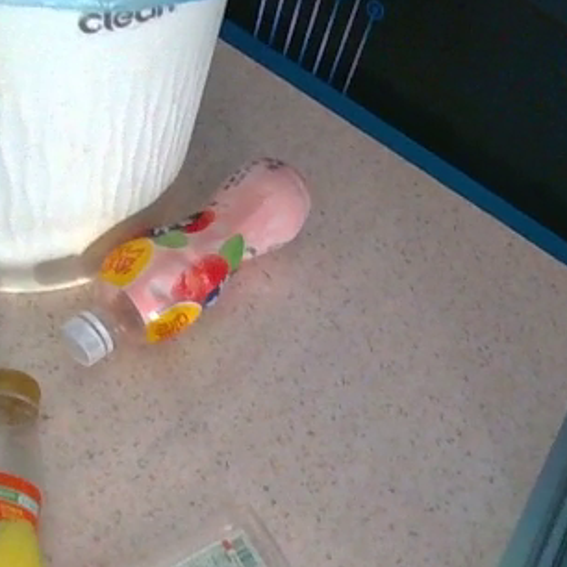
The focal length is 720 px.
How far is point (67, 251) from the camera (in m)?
0.461
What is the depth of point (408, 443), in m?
0.507
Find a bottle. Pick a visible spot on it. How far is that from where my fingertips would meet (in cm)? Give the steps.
Where the fingertips would meet: pixel (345, 564), depth ≈ 9.3 cm
Bottle: pixel (163, 277), depth ≈ 45.3 cm
Forward = object depth - fingertip depth = 45.3 - 9.3 = 36.0 cm
Right of the fingertips ≈ -10.9 cm
Down from the fingertips ≈ -4.8 cm
Total distance = √(forward² + right² + down²) = √(36.0² + (-10.9)² + (-4.8)²) = 37.9 cm
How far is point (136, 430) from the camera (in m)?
0.457
